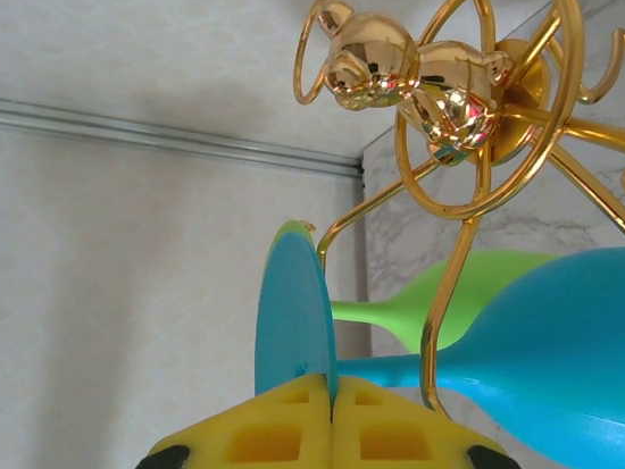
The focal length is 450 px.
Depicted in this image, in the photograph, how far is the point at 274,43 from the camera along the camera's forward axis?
505 millimetres

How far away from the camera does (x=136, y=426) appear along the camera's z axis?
0.63 metres

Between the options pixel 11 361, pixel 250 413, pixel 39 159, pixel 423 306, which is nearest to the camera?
pixel 250 413

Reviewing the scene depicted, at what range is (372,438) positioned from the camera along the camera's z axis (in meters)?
0.07

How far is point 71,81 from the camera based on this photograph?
583mm

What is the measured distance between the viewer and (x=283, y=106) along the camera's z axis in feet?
2.14

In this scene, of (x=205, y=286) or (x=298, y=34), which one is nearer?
(x=298, y=34)

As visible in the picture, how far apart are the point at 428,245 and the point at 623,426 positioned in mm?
501

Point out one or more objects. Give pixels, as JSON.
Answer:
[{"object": "gold wine glass rack", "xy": [452, 76]}, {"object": "green wine glass", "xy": [474, 286]}]

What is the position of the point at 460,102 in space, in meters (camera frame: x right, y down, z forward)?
(0.038, -0.034, 0.113)

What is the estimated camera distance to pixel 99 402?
62.2 centimetres

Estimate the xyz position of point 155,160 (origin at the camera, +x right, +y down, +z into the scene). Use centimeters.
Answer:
(-25.4, -12.0, 72.8)

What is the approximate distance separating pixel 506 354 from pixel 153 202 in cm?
66.9

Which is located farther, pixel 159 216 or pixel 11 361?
pixel 159 216

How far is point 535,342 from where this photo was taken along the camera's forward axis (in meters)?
0.12

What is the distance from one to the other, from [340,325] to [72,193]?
480 mm

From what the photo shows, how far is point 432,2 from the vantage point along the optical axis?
0.44m

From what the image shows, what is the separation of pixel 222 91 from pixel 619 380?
583mm
